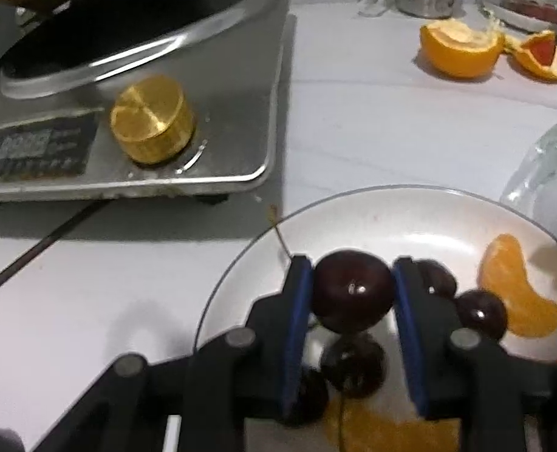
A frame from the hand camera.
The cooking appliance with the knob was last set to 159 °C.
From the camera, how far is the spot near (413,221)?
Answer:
18.7 cm.
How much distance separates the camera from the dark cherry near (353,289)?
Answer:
11.1 cm.
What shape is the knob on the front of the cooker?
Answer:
The knob is a short, round cylinder.
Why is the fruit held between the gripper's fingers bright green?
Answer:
It isn't green; the fruit in the gripper is a very dark red, almost black.
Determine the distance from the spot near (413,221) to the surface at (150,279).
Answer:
15.3 cm.
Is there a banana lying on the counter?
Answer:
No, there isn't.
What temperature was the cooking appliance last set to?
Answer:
159 °C
